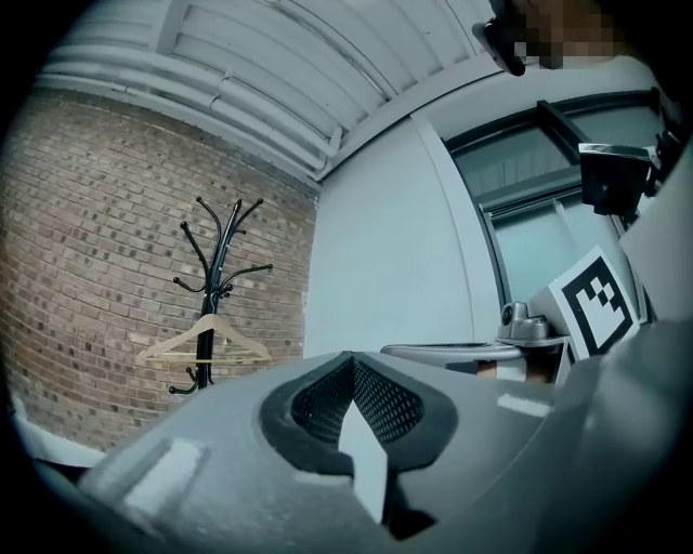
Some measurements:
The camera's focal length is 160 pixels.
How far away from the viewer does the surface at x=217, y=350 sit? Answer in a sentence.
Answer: From the lens, the surface at x=217, y=350 is about 70.8 centimetres away.
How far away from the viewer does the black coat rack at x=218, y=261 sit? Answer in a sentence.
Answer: From the lens, the black coat rack at x=218, y=261 is about 48.1 centimetres away.
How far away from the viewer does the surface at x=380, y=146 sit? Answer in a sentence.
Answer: From the lens, the surface at x=380, y=146 is about 105.2 centimetres away.
